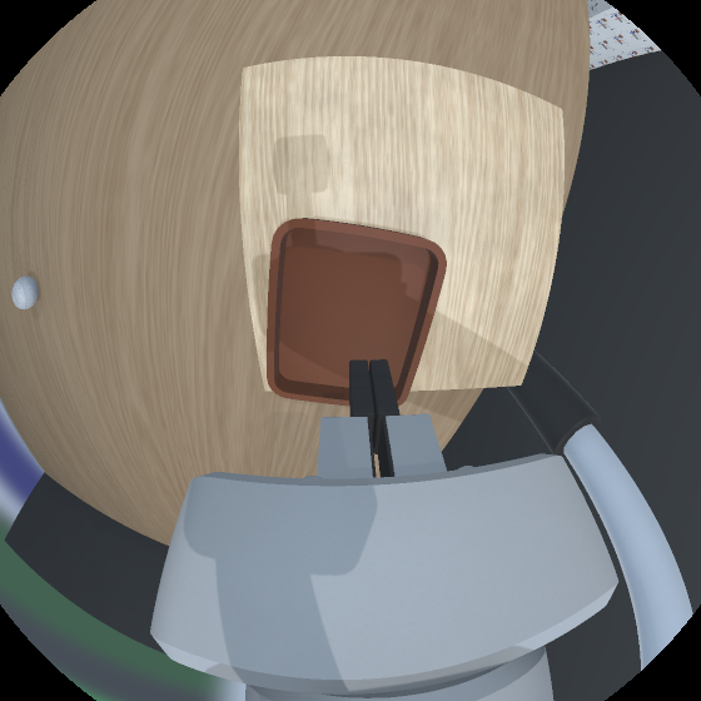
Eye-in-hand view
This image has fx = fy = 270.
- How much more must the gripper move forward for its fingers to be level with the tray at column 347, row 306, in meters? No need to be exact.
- 0.09 m
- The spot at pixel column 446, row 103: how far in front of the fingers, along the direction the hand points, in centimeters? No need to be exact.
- 11 cm
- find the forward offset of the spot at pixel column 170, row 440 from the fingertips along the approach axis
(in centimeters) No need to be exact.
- 9 cm
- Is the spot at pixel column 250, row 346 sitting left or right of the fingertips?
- left
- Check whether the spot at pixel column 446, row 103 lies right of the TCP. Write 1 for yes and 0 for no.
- 1
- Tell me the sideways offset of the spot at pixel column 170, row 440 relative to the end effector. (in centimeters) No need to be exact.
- left 24 cm
